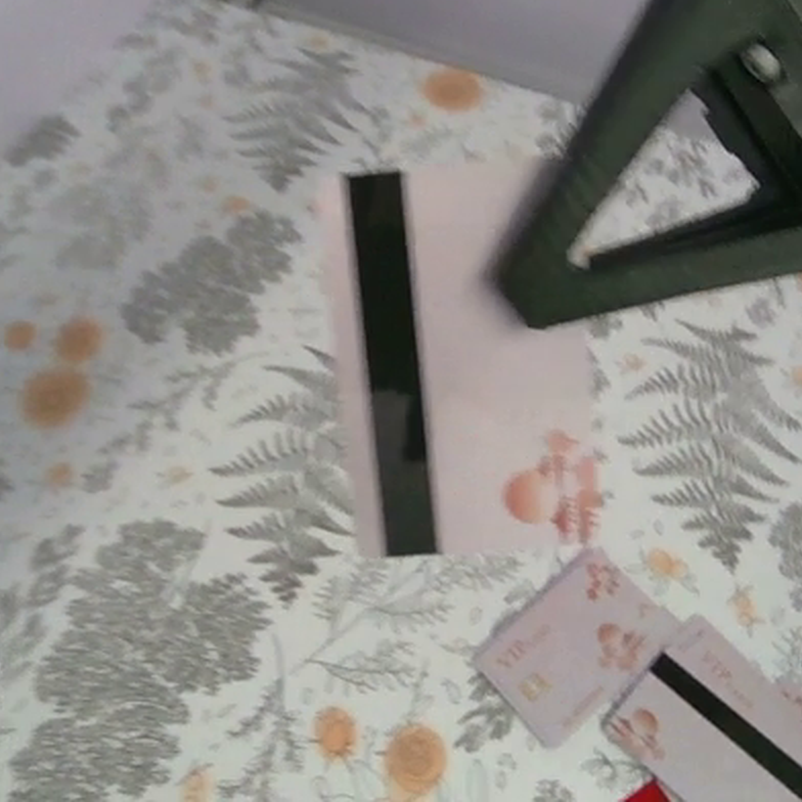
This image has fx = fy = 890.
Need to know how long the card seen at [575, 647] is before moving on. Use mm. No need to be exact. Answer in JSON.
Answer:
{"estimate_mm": 87}
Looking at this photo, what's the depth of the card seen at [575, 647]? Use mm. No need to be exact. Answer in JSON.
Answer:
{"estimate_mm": 432}
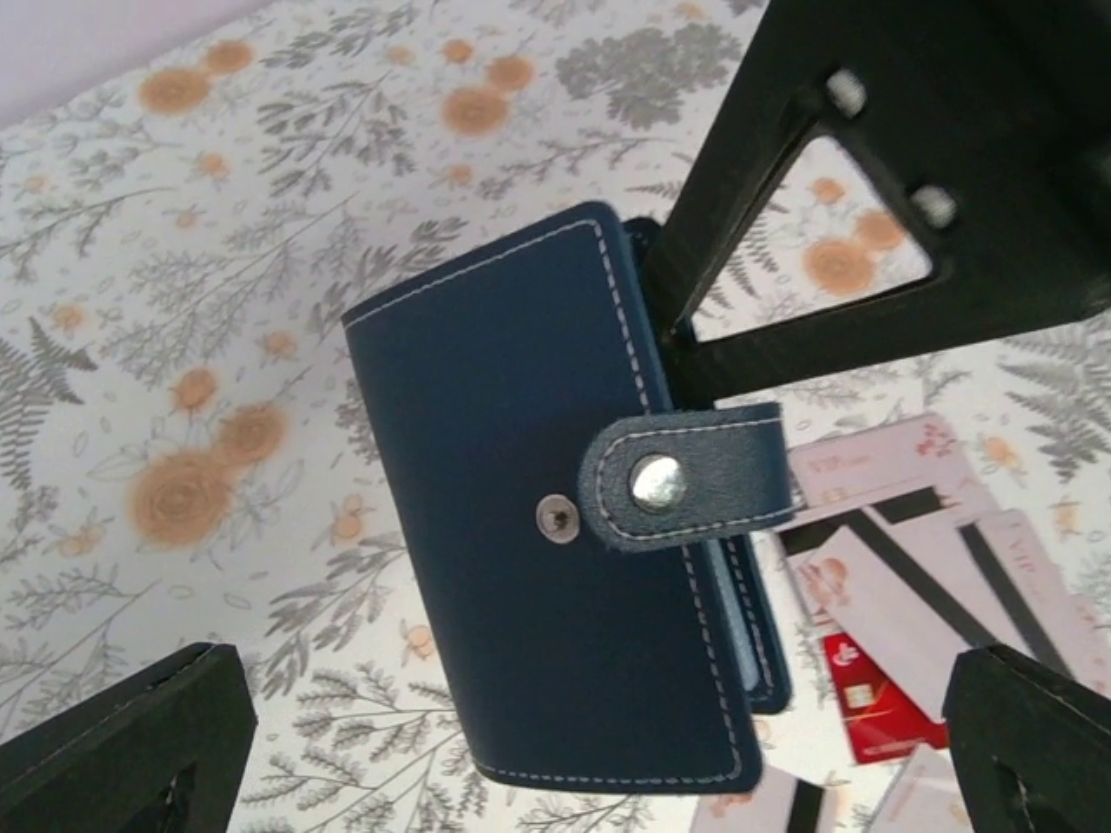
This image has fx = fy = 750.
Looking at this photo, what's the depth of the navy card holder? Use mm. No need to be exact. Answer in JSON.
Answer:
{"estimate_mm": 119}
